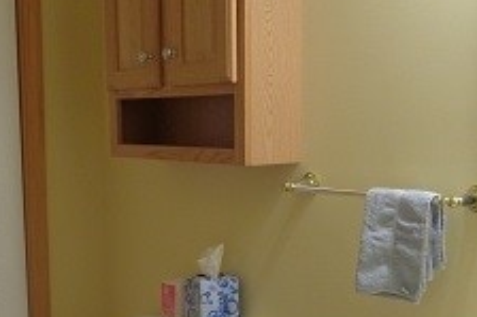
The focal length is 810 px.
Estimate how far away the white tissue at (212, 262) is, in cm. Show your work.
Edge pixels: (211, 246), (211, 278)
Real size ≈ 7.7 cm
Size in pixels = 278 − 246 = 32 px
Depth = focal length × real size ÷ size in pixels = 810 × 7.7 ÷ 32 = 194.9 cm
